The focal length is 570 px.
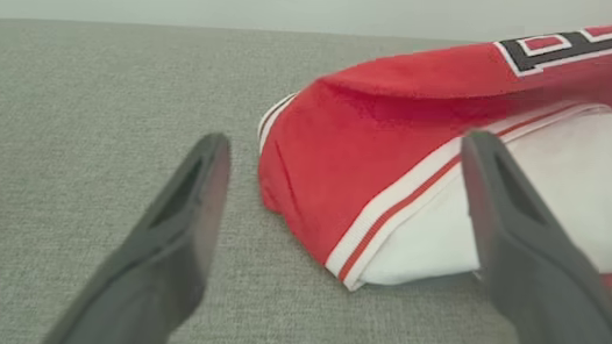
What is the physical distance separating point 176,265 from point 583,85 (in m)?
0.209

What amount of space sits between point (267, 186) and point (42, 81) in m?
0.195

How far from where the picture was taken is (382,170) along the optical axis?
0.784 feet

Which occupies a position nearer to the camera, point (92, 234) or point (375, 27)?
point (92, 234)

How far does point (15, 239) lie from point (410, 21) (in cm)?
51.3

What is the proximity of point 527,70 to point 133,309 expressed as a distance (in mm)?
200

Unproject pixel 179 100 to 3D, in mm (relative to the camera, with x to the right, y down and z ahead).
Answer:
(-77, -45, 353)

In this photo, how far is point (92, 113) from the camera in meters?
0.336

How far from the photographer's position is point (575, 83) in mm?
230

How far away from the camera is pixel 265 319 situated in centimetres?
22.4

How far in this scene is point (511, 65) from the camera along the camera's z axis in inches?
9.03

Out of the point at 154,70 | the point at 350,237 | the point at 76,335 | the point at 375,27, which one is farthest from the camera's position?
the point at 375,27

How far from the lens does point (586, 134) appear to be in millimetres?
223

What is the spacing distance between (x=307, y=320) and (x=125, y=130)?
163 mm

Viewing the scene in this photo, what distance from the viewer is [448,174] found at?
0.726 feet

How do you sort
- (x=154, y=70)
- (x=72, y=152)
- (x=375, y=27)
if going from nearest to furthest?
(x=72, y=152) < (x=154, y=70) < (x=375, y=27)

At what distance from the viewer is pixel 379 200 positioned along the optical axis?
0.228 metres

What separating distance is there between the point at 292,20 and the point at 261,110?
0.340 metres

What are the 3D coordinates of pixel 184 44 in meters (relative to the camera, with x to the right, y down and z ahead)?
(-0.091, -0.097, 0.428)

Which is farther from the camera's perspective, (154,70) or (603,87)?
(154,70)

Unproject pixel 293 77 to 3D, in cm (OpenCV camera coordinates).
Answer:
(-0.7, -6.4, 38.0)

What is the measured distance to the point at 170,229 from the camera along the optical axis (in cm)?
8.4

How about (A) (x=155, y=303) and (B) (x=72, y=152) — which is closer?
(A) (x=155, y=303)
